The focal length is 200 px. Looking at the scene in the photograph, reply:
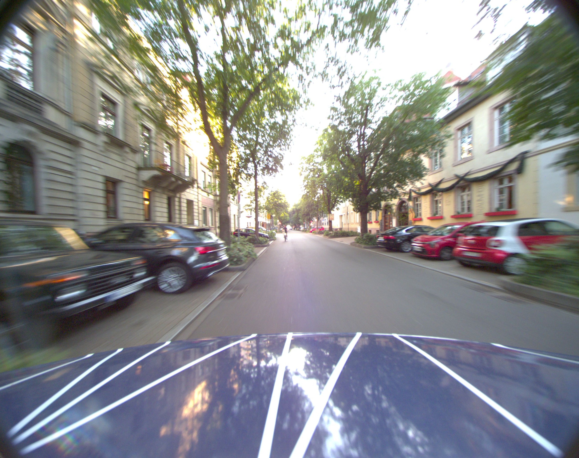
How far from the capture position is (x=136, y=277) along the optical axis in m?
3.60

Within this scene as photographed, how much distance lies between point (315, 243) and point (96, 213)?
14558mm

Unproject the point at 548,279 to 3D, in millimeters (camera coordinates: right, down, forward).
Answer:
(5451, 1008, 4296)

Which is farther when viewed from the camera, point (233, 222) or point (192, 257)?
point (233, 222)

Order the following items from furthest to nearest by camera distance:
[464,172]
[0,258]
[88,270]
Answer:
[464,172] > [0,258] > [88,270]

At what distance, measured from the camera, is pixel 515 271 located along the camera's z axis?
212 inches

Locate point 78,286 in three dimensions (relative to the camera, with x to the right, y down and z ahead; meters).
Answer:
(-2.75, 0.71, 2.63)

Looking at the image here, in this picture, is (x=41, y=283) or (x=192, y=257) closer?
(x=41, y=283)

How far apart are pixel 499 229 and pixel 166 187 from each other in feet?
53.2

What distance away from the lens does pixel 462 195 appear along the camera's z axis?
1359 cm

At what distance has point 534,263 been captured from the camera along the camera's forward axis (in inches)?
166

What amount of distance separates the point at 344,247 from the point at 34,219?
1566 cm

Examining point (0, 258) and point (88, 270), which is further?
point (0, 258)

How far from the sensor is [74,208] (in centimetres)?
784

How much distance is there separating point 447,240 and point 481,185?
717cm

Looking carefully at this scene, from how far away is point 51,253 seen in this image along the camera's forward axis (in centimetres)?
327

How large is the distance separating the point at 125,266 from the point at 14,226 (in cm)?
610

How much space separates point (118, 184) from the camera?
9874mm

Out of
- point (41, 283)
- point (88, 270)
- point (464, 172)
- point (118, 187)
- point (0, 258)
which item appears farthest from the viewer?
point (464, 172)

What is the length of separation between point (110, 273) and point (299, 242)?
1794 cm

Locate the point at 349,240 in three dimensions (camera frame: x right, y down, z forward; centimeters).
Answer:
(577, 94, 1988)

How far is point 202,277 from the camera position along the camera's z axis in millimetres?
4624

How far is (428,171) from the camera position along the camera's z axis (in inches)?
541
